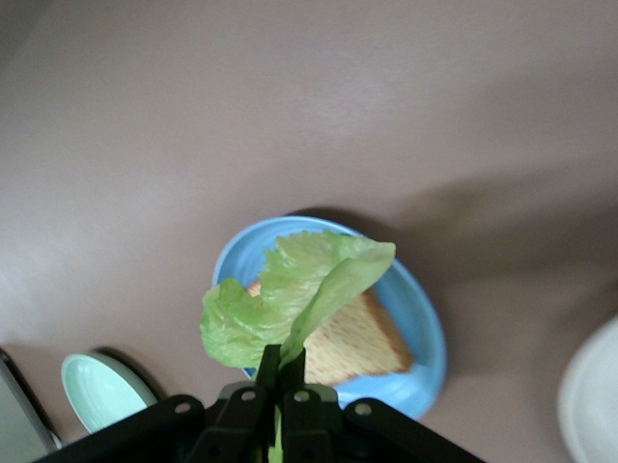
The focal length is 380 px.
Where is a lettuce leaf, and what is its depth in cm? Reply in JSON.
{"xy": [314, 272], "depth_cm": 17.5}
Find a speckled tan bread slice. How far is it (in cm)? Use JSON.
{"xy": [359, 342], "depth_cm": 27.4}
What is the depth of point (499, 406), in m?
0.280
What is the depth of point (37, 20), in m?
0.352
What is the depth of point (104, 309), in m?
0.481
